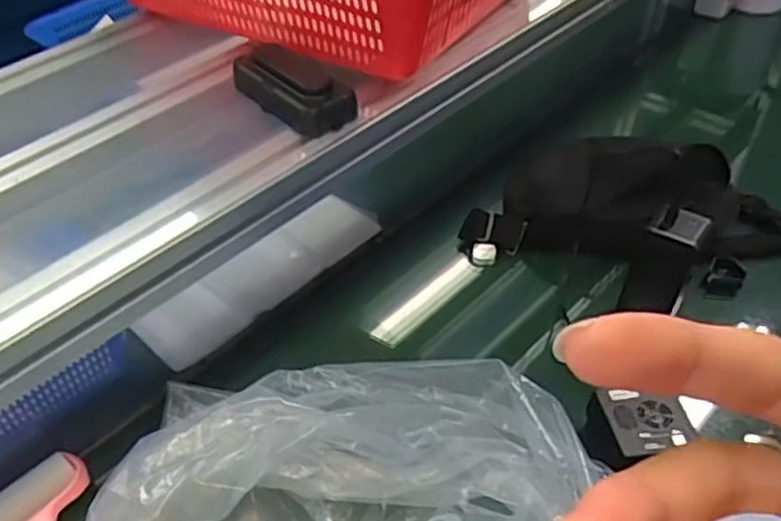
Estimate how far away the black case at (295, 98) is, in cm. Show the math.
Edges: (242, 54), (348, 124)
Actual size ≈ 9.5 cm
Size in pixels = √((348 − 242)² + (124 − 54)²) = 127 px
Focal length ≈ 690 px
Depth = focal length × actual size ÷ size in pixels = 690 × 9.5 ÷ 127 = 51.6 cm
